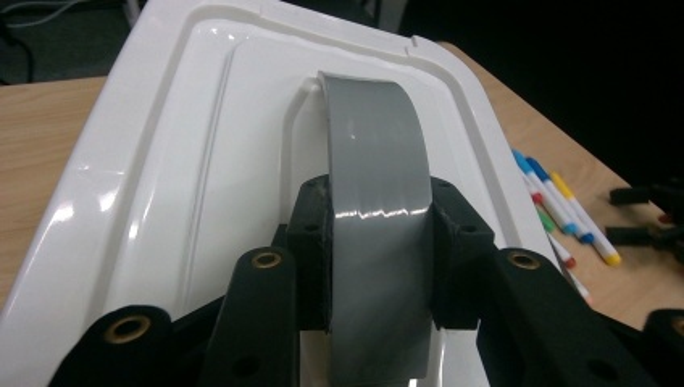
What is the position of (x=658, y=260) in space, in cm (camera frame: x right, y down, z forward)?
(38.3, 8.1, 42.1)

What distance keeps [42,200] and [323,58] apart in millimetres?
295

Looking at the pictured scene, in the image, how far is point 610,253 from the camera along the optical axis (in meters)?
0.396

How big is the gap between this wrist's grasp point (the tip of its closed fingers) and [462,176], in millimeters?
76

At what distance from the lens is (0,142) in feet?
1.110

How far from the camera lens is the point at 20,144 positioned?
342 millimetres

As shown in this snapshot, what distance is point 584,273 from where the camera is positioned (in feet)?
1.255

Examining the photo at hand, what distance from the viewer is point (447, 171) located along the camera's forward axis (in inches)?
6.66

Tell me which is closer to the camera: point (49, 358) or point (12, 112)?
point (49, 358)

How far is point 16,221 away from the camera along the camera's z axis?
293 millimetres

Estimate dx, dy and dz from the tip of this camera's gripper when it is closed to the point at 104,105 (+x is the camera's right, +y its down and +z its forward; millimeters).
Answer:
(-89, -37, 3)

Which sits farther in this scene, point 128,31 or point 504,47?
point 128,31

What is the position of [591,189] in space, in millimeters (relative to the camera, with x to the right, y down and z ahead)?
(345, -6, 481)

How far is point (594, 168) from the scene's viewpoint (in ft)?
1.688

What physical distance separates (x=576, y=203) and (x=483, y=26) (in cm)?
90.2

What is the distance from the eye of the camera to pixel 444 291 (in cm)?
7.8

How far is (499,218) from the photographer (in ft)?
0.532

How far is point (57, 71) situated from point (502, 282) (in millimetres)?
1723

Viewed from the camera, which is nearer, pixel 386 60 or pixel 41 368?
pixel 41 368

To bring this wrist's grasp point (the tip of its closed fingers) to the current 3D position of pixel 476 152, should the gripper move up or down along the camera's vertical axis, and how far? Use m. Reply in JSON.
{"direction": "up", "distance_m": 0.029}

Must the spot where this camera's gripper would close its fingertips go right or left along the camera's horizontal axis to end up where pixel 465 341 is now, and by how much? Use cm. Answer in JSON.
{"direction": "right", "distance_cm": 2.8}

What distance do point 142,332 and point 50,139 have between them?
0.405 meters

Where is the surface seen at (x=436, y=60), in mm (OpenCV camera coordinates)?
(55, -78, 203)

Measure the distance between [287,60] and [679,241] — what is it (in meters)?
0.450

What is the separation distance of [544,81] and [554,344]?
1068mm

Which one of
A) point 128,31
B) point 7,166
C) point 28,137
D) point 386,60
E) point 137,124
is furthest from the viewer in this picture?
point 128,31

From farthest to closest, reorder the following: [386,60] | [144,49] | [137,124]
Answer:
1. [386,60]
2. [144,49]
3. [137,124]
